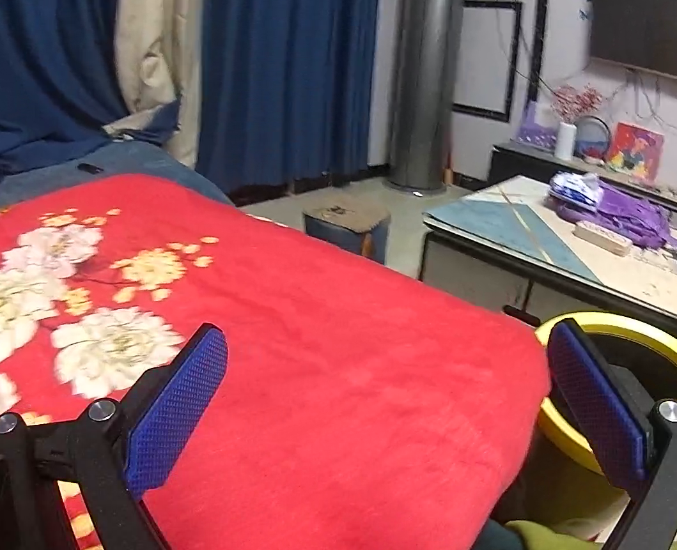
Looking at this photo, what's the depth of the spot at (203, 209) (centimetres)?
52.3
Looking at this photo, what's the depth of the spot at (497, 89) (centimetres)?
214.6
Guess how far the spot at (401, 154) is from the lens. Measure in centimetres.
242.2
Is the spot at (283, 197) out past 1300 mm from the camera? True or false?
True
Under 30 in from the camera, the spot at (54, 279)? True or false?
True
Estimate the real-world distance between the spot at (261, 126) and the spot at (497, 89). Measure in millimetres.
1488
